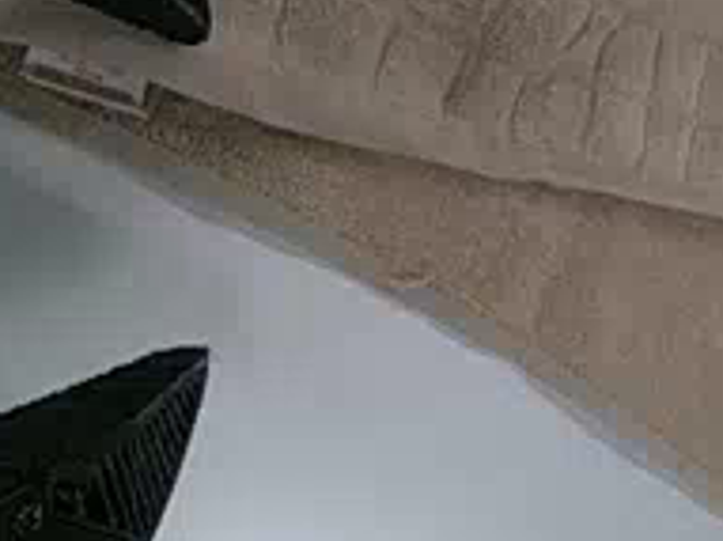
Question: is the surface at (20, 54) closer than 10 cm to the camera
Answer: no

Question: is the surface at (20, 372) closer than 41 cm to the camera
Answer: yes

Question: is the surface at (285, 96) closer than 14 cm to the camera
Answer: no

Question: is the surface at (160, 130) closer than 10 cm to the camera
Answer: no

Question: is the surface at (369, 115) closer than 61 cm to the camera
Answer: yes

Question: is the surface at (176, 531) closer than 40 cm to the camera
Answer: yes

